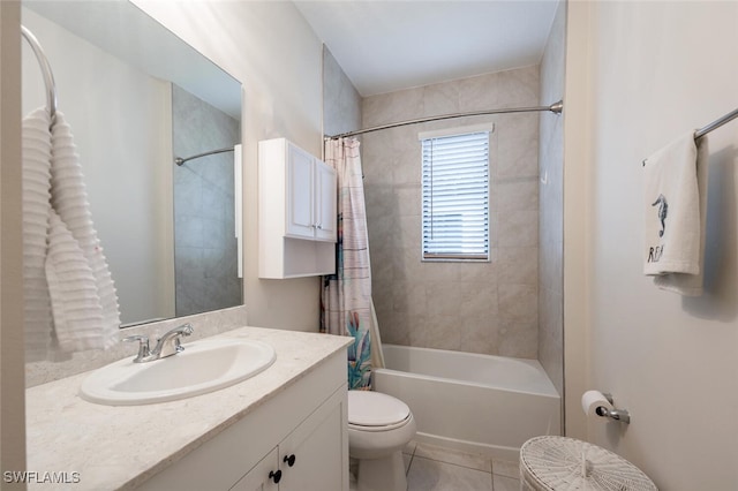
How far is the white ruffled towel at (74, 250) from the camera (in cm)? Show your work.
Opposite edges: (59, 111), (62, 360)
Physical size ≈ 30.4 cm
Size in pixels = √((62 − 59)² + (360 − 111)²) = 249 px
Focal length ≈ 300 px
Depth = focal length × physical size / size in pixels = 300 × 30.4 / 249 = 36.6 cm
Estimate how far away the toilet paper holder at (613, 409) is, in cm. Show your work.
Opposite edges: (595, 409), (630, 419)
Physical size ≈ 14.3 cm
Size in pixels = √((630 − 595)² + (419 − 409)²) = 36 px
Depth = focal length × physical size / size in pixels = 300 × 14.3 / 36 = 119.2 cm
